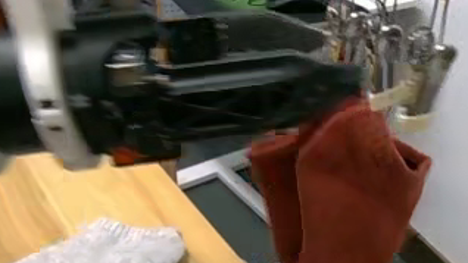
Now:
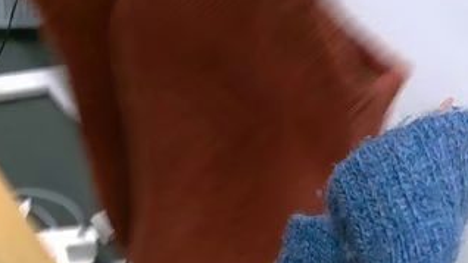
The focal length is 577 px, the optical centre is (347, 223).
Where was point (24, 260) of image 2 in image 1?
out of view
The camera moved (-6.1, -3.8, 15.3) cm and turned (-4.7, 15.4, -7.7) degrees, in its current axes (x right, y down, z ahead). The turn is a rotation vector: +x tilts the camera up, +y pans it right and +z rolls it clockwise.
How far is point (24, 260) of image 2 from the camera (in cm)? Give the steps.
Same point in image 1: out of view, so can't triangulate
Depth by eye ≈ 26.6 cm
